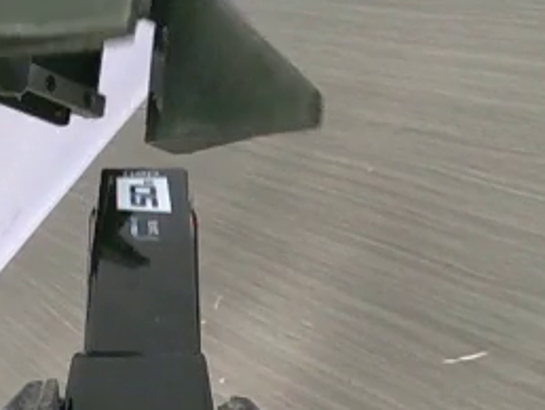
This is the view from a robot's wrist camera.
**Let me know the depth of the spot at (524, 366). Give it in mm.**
469 mm

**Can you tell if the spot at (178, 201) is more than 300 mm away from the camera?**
no

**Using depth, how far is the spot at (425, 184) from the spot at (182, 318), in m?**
0.435 m

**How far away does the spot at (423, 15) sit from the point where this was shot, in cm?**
69.9 cm

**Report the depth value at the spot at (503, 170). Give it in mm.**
565 mm

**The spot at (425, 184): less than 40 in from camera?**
yes

